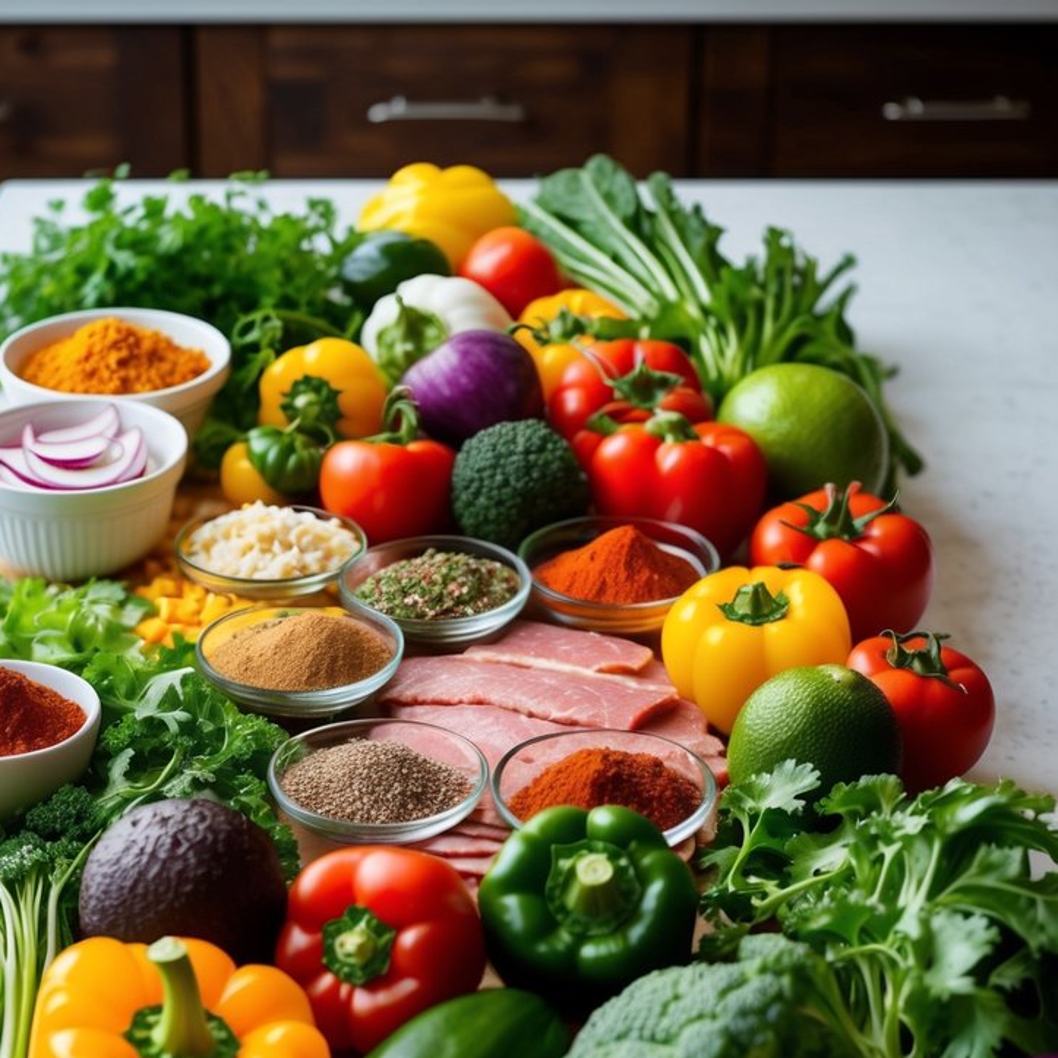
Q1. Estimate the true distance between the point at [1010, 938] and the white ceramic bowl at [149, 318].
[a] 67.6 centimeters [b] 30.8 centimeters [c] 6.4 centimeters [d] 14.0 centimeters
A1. [a]

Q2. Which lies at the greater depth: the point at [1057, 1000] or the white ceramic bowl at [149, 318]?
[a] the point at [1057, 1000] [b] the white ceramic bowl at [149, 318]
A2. [b]

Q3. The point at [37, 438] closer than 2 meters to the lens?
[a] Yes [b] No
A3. [a]

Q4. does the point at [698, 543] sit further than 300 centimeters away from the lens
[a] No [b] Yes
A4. [a]

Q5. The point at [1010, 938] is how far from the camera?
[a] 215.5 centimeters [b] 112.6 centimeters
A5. [b]

